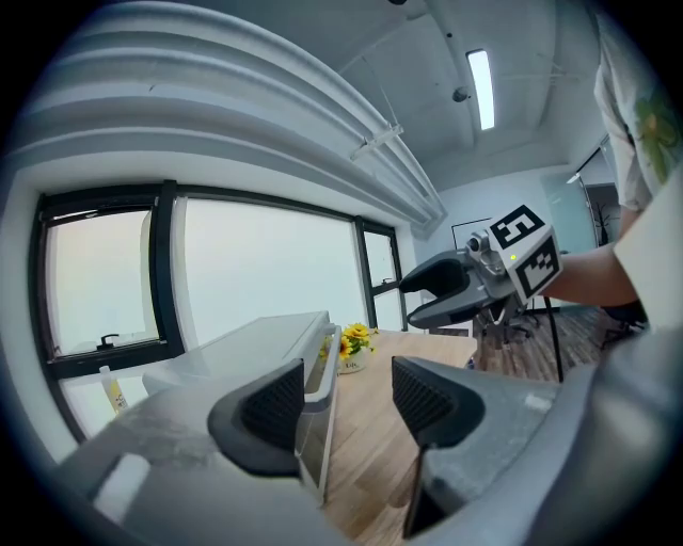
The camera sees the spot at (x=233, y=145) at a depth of 591mm.
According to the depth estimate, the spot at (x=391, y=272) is 2146mm from the camera.
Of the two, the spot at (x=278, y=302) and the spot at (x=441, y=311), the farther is the spot at (x=278, y=302).
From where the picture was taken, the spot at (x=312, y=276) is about 1276mm away.
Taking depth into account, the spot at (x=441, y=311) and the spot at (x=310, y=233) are 1266mm apart.
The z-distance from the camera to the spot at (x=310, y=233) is 1297mm.
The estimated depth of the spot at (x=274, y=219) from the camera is 1081mm.
